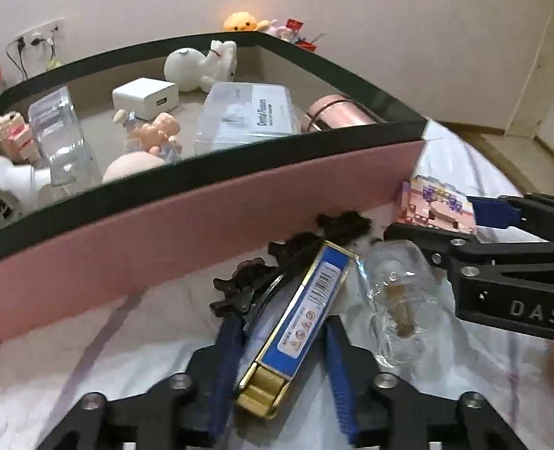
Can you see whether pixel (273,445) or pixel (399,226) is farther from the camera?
pixel (399,226)
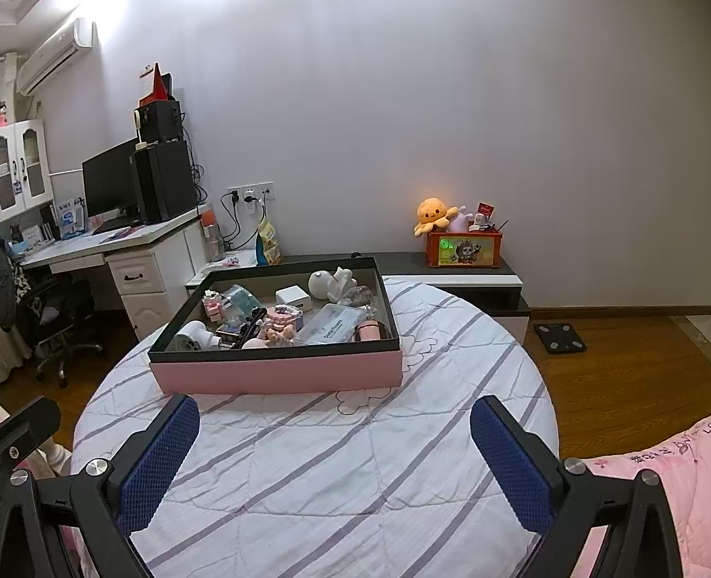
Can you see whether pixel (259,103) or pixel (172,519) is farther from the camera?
pixel (259,103)
